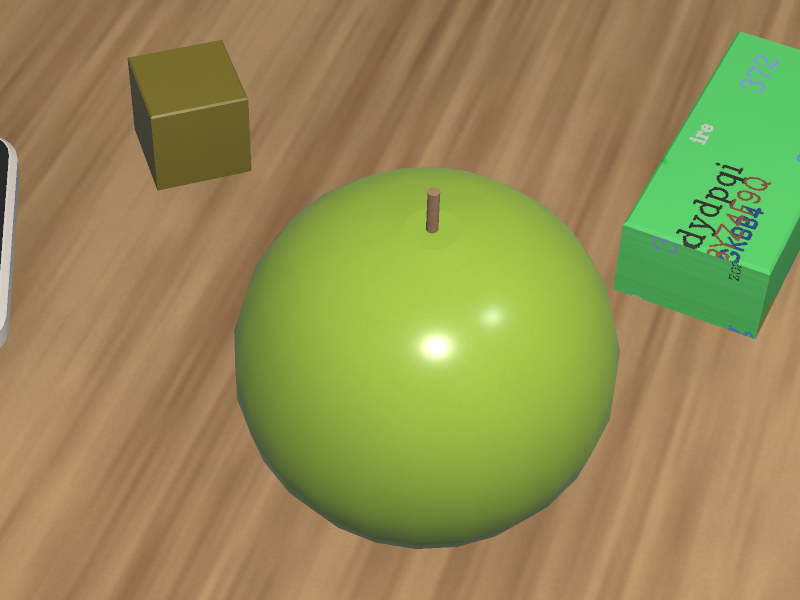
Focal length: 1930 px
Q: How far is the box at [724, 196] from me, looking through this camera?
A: Along the camera's viewing axis, the box at [724, 196] is 472mm out.
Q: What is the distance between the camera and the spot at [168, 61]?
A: Relative to the camera, the spot at [168, 61] sits at a depth of 500mm.
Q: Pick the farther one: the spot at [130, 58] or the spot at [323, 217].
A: Given the spot at [130, 58] and the spot at [323, 217], the farther one from the lens is the spot at [130, 58].
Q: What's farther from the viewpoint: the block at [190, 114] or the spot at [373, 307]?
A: Between the block at [190, 114] and the spot at [373, 307], the more distant from the lens is the block at [190, 114].
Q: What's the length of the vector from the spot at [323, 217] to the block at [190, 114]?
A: The direct distance between the spot at [323, 217] and the block at [190, 114] works out to 103mm.
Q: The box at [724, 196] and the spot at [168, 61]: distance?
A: The straight-line distance between the box at [724, 196] and the spot at [168, 61] is 147mm.
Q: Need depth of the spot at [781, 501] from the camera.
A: The range from the camera to the spot at [781, 501] is 437mm.
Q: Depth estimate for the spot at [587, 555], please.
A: The z-distance from the camera to the spot at [587, 555] is 425mm.
